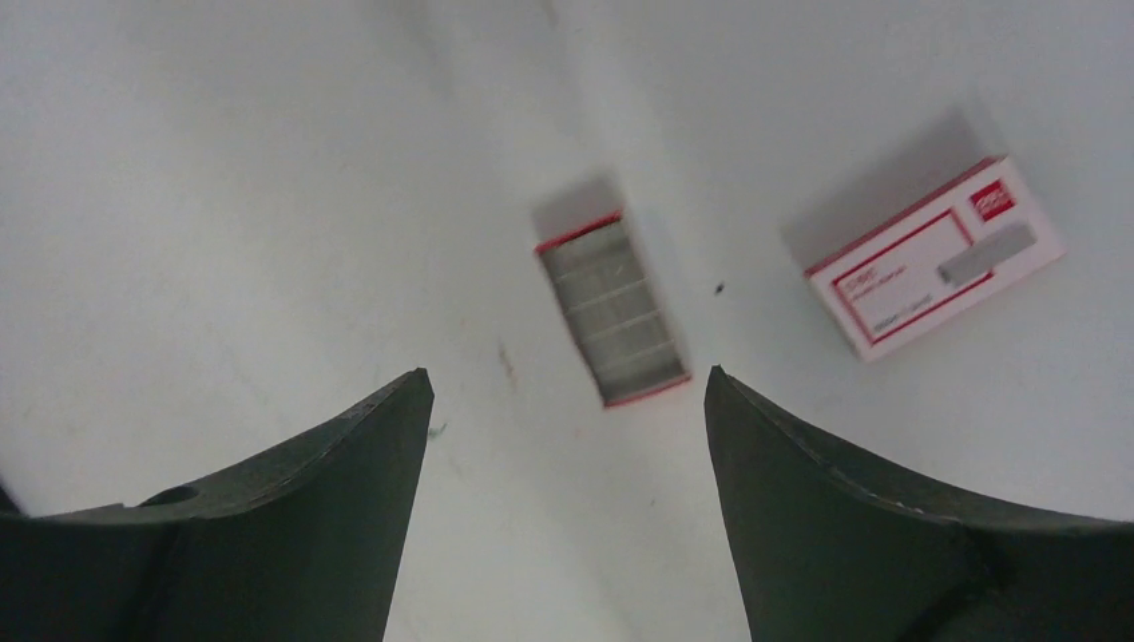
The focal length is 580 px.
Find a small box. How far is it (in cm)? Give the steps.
Pixel: (970, 240)
Edges: (905, 212), (964, 307)
Span in the image = √((964 − 905)² + (307 − 212)²) = 112 px
Physical span ≈ 3.7 cm
Depth = focal length × physical span / span in the image = 580 × 3.7 / 112 = 19.2 cm
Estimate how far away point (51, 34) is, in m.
0.245
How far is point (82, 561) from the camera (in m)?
0.045
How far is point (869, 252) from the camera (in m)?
0.190
